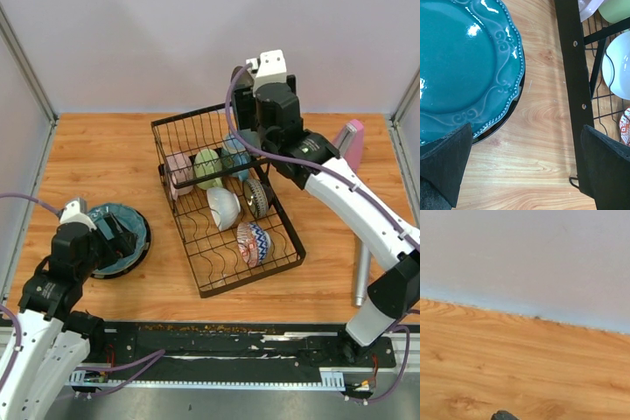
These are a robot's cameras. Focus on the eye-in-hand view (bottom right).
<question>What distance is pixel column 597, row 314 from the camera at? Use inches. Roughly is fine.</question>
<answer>Roughly 26 inches</answer>
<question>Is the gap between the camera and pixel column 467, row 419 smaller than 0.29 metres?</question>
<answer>No</answer>
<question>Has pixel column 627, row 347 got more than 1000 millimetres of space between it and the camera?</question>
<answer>No</answer>
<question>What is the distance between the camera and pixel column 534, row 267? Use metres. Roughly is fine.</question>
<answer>Roughly 0.59 metres</answer>
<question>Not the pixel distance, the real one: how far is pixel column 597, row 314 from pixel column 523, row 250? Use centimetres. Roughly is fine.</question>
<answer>Roughly 17 centimetres</answer>
